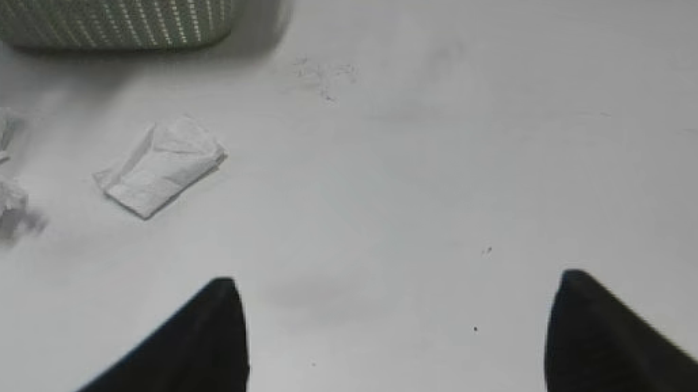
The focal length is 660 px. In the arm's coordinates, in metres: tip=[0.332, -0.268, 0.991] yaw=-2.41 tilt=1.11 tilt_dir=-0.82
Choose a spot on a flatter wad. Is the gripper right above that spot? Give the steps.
Flatter wad: at (162, 166)
Spot straight below the gripper: below the picture
Gap right in the picture ≈ -0.146 m
Gap up in the picture ≈ 0.213 m
Picture right, in the arm's axes = (cos(yaw), sin(yaw)) = (cos(-2.41), sin(-2.41)) = (-0.744, -0.668)
Picture up, in the arm's axes = (-sin(yaw), cos(yaw)) = (0.668, -0.744)
Move = gap right × picture right + gap up × picture up = -0.146 × (-0.744, -0.668) + 0.213 × (0.668, -0.744) = (0.251, -0.061) m
New position = tip + move = (0.332, -0.268) + (0.251, -0.061) = (0.583, -0.329) m
Length of the move = √(0.251² + (-0.061)²) = 0.258 m
Lined up (within 0.02 m)? 0.258 ≥ 0.02, so no
